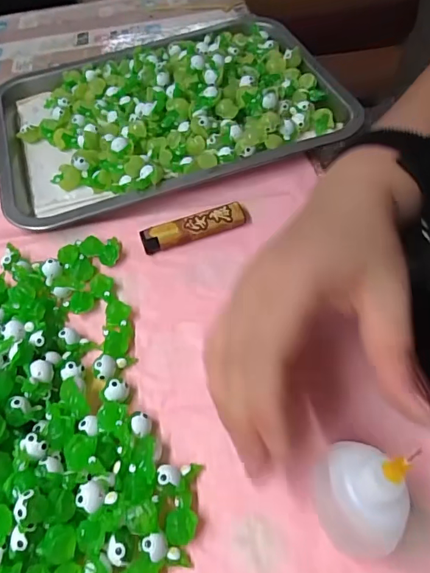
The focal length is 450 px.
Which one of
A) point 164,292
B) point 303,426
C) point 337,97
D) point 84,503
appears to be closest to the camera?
point 84,503

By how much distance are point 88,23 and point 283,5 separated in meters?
0.689

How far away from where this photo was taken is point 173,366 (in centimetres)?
29.5

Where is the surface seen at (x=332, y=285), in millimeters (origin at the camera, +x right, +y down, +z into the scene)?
(54, -2, 218)

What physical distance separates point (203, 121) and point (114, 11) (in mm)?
268

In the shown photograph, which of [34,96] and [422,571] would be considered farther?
[34,96]

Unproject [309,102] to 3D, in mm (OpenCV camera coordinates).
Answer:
(84, -165, 397)

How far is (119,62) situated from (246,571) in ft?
1.380

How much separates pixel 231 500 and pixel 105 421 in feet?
0.259

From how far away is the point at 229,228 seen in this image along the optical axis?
346 millimetres

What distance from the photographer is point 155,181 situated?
34.6 cm

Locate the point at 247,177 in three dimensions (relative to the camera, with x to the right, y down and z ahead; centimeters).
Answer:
(2.7, -9.2, 37.4)

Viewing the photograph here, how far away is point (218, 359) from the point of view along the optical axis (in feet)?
0.776

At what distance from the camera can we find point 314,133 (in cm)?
39.8

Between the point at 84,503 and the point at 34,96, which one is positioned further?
the point at 34,96

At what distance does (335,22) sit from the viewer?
1118mm

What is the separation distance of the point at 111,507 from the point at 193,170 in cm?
24.1

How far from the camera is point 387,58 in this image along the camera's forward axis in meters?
1.225

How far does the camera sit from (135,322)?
0.312 m

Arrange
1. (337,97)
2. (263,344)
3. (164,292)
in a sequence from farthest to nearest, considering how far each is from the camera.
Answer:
(337,97), (164,292), (263,344)

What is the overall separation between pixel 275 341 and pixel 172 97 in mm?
273

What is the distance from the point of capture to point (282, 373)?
20.5 centimetres

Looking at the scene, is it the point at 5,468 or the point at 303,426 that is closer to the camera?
the point at 5,468
